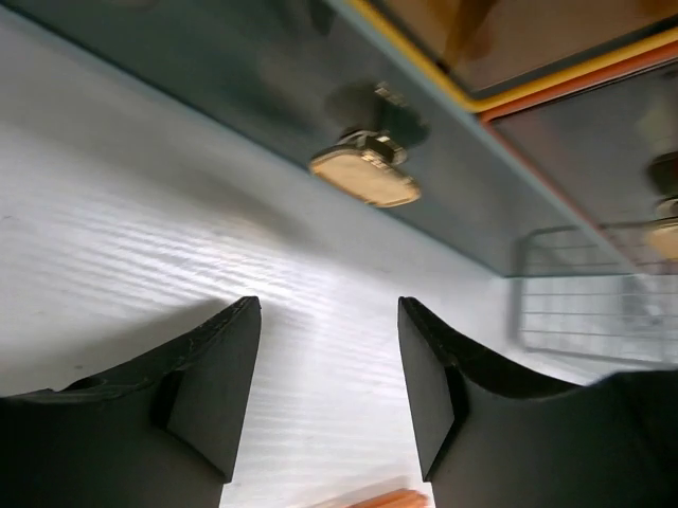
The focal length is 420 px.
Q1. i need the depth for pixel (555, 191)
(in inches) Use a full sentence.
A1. Along the camera's viewing axis, pixel (555, 191) is 5.9 in out.

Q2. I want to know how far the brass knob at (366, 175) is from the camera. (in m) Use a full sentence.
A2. The brass knob at (366, 175) appears at a camera distance of 0.139 m.

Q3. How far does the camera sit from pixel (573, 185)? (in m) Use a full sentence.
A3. Pixel (573, 185) sits 0.145 m from the camera.

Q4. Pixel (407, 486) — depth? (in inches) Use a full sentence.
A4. From the lens, pixel (407, 486) is about 8.1 in away.

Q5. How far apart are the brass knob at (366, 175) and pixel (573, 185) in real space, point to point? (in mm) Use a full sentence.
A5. The distance from the brass knob at (366, 175) to pixel (573, 185) is 74 mm.

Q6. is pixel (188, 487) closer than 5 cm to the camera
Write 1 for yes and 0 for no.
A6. 0

